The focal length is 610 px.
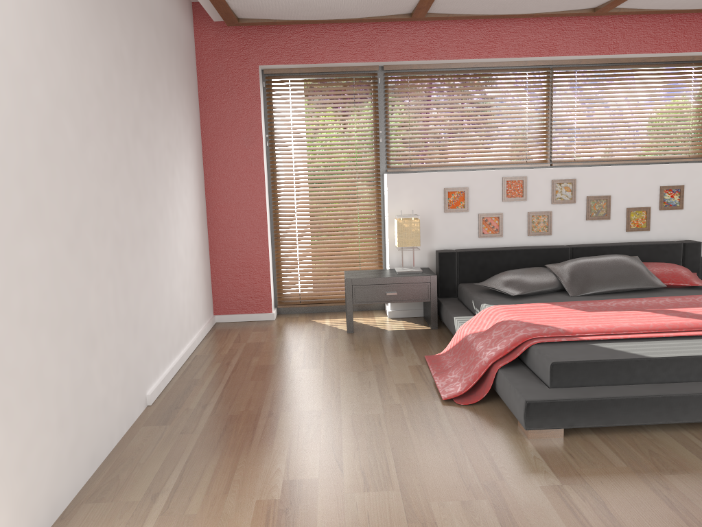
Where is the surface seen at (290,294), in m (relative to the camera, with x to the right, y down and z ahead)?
(-0.53, 0.27, 5.37)

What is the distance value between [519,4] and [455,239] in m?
1.83

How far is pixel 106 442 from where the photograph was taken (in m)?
2.71

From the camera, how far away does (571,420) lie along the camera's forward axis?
2708 millimetres

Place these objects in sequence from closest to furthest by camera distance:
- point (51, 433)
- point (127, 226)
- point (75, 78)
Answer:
point (51, 433), point (75, 78), point (127, 226)

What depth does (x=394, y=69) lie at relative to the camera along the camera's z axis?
16.7ft

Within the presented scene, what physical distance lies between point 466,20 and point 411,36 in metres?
0.46

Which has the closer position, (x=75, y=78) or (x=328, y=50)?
(x=75, y=78)

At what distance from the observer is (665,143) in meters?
5.33

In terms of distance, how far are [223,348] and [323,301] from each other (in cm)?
124

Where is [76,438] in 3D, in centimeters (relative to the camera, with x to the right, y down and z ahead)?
(-109, 69, 241)

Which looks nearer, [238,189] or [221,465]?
[221,465]

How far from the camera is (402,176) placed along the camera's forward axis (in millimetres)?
4966

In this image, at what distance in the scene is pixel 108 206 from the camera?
9.38ft

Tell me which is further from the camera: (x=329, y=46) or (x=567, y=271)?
(x=329, y=46)

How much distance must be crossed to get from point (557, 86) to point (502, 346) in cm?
290

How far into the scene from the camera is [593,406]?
2.70 meters

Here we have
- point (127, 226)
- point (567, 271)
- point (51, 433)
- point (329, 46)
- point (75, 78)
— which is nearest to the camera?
point (51, 433)

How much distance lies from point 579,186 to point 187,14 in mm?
3400

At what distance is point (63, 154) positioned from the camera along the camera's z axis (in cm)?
240

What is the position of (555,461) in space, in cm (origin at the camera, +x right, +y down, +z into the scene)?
(85, 82, 253)

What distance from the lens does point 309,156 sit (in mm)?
5205

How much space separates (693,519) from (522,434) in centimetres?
82
